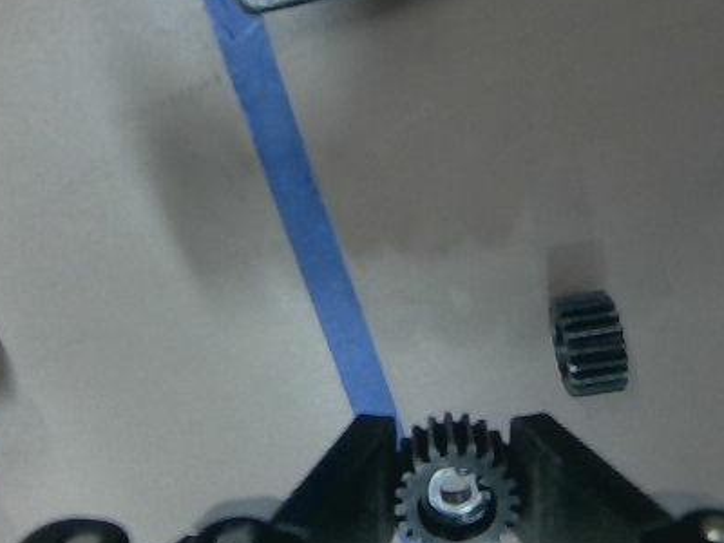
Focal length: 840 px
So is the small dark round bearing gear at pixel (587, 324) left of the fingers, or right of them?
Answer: I'd say right.
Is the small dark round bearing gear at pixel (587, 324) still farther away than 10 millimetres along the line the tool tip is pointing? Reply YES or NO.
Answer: YES
